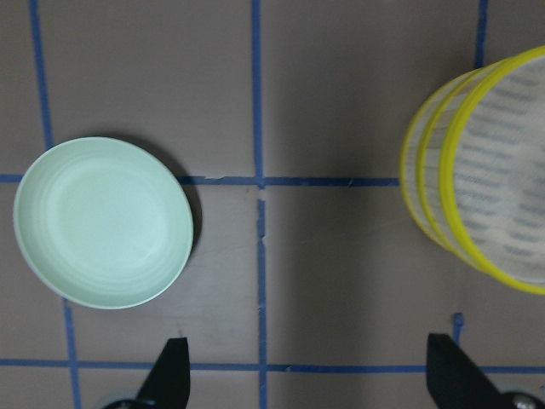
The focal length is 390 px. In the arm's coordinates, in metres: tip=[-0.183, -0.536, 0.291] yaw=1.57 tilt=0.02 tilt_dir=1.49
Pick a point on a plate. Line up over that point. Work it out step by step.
Plate: at (103, 221)
Going straight down, the gripper lands at: (282, 224)
Gap right in the picture ≈ -0.212 m
Gap up in the picture ≈ 0.008 m
Picture right, in the arm's axes = (cos(yaw), sin(yaw)) = (cos(1.57), sin(1.57)) = (0.001, 1.000)
Picture up, in the arm's axes = (-sin(yaw), cos(yaw)) = (-1.000, 0.001)
Move = gap right * picture right + gap up * picture up = -0.212 * (0.001, 1.000) + 0.008 * (-1.000, 0.001) = (-0.008, -0.212) m
Goal = tip + move = (-0.183, -0.536) + (-0.008, -0.212) = (-0.191, -0.748) m
Distance to move = sqrt((-0.008)^2 + (-0.212)^2) = 0.212 m
Lined up already (within 0.02 m)? 0.212 >= 0.02, so no
